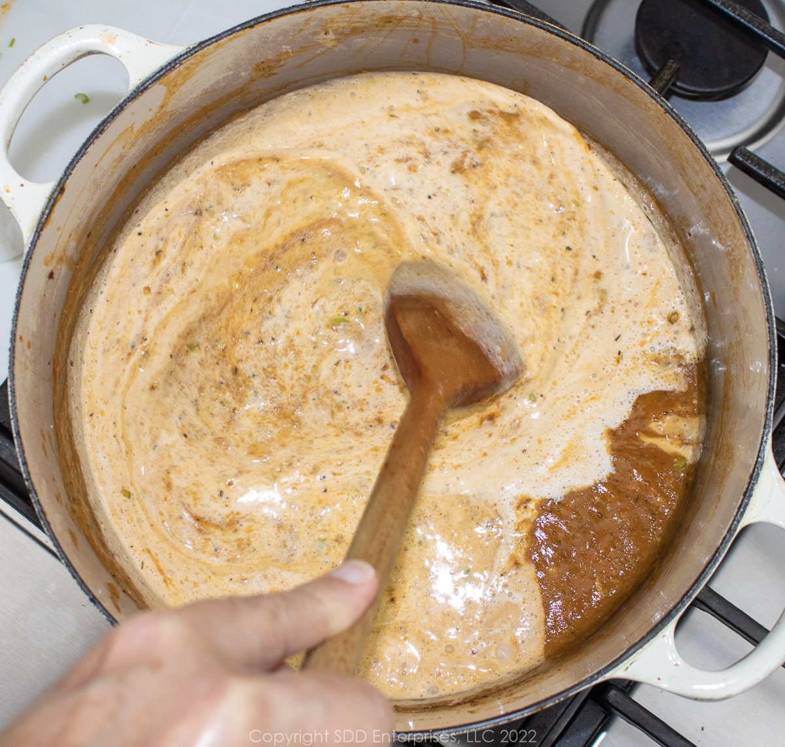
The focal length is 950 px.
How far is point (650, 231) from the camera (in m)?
0.44
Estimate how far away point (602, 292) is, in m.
0.43
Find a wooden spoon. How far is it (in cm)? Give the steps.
Position in the image: (436, 381)
Opposite edges: (339, 670), (462, 280)
Size in the image = sqrt((462 - 339)^2 + (670 - 280)^2) = 409 px
True size ≈ 17.5 cm
Depth = focal length * true size / size in the image = 950 * 17.5 / 409 = 40.6 cm
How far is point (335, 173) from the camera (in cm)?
42.8
